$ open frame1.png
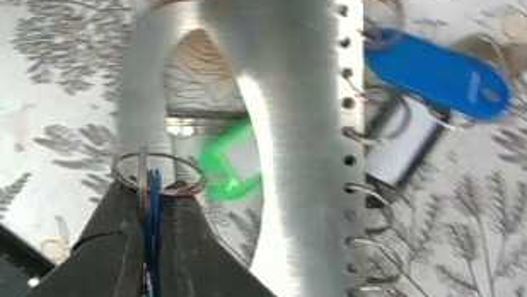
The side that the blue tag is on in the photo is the right.
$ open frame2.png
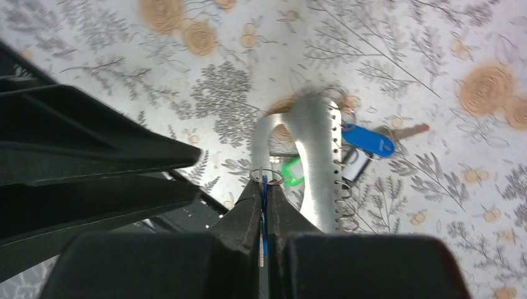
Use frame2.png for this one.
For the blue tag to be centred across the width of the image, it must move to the left.
